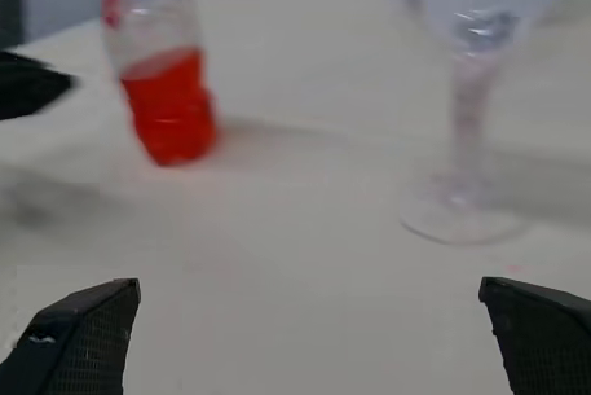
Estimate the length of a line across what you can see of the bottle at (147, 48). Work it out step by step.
Real span ≈ 6.2 cm
Edge pixels: (109, 55), (200, 39)
Span in the image = √((200 − 109)² + (55 − 39)²) = 92 px
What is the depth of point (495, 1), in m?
0.197
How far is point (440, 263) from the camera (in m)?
0.249
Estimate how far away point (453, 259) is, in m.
0.250
